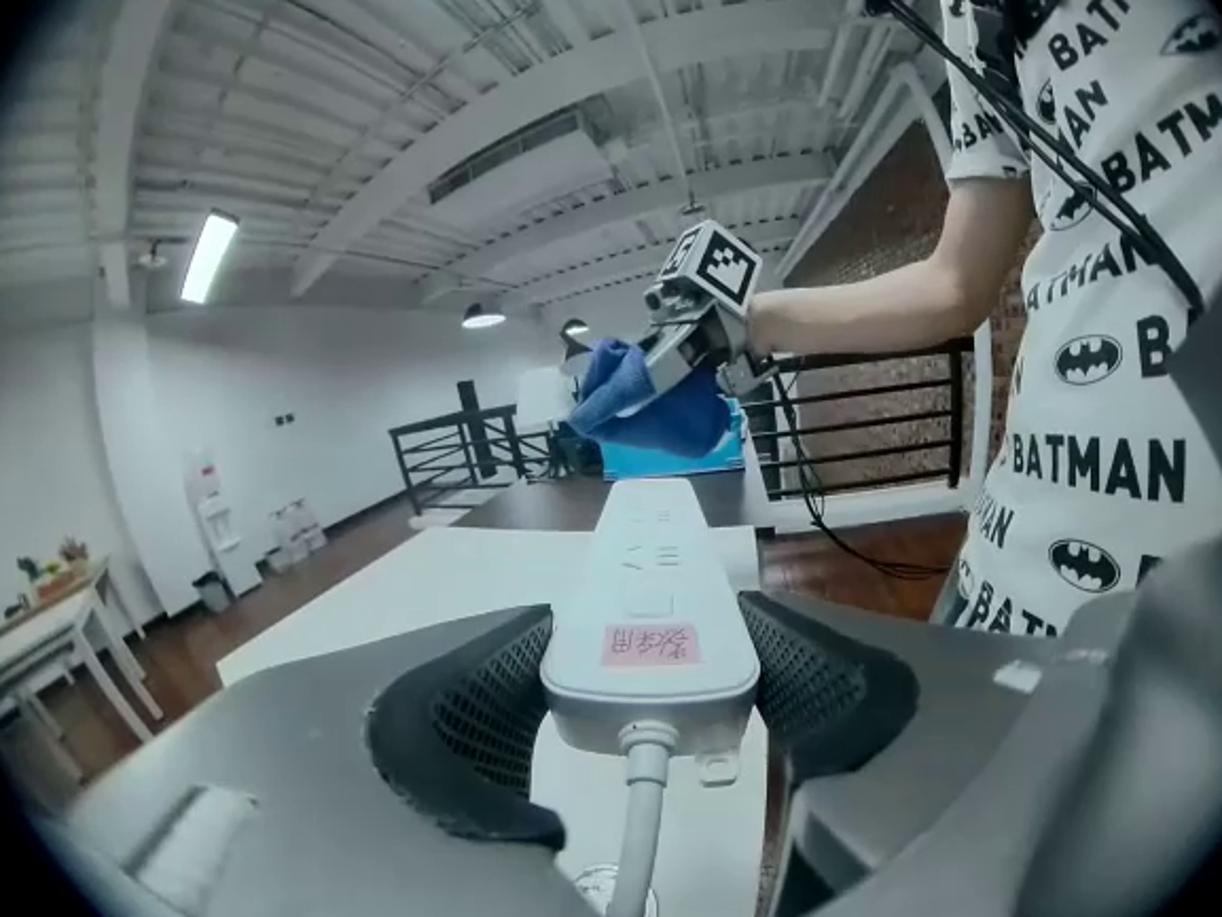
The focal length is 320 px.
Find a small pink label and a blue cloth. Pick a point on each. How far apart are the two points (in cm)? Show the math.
Small pink label: pixel (642, 644), depth ≈ 8.5 cm
Blue cloth: pixel (685, 422), depth ≈ 27.8 cm
Difference in the image plane ≈ 8.2 cm
Depth difference = 27.8 - 8.5 = 19.3 cm
Total distance = sqrt(difference in the image plane^2 + depth difference^2) = sqrt(8.2^2 + 19.3^2) = 21.0 cm
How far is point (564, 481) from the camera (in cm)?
98.1
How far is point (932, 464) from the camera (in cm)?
151.3
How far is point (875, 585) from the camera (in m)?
1.105
